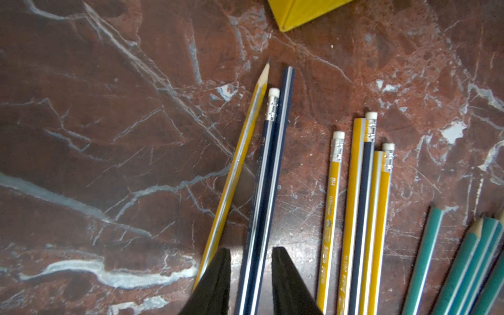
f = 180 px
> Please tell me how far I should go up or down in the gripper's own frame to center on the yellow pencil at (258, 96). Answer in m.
Move 0.069 metres up.
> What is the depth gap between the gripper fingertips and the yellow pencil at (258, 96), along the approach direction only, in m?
0.055 metres from the fingertips.
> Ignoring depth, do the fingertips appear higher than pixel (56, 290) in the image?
Yes.
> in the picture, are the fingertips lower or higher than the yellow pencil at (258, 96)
The fingertips are lower in the picture.
